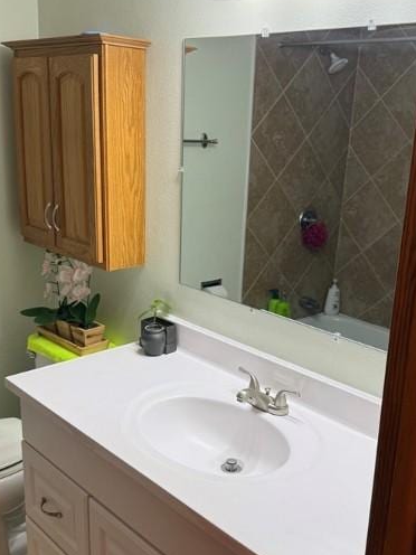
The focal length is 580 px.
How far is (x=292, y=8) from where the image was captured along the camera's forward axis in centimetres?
145

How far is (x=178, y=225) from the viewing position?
6.09 ft

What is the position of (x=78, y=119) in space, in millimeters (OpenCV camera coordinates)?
(-396, -487, 1832)

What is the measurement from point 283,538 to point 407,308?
59 centimetres

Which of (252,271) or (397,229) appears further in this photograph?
(252,271)

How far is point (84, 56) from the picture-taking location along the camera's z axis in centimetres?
176

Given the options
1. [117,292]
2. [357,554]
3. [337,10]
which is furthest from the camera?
[117,292]

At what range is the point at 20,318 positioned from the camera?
2.46m

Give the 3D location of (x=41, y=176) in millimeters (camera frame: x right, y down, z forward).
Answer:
(-577, -352, 2079)

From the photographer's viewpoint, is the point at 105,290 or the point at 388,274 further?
the point at 105,290

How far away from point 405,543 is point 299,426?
716 millimetres

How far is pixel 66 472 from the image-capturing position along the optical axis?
4.91 feet

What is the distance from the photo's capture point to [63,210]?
2004 mm

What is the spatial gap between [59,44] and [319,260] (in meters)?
1.05

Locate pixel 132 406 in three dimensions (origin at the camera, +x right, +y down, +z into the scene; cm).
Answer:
(-19, 33, 149)

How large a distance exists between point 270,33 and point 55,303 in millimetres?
1476

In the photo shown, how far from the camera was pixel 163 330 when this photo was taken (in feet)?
6.04

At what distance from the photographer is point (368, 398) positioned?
139 cm

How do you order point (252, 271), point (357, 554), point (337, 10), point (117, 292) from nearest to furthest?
point (357, 554)
point (337, 10)
point (252, 271)
point (117, 292)

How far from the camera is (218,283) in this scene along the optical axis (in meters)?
1.78

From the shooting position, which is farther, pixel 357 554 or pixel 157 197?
pixel 157 197

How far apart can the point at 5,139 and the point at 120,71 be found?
2.41 feet

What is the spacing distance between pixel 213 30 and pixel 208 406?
104cm
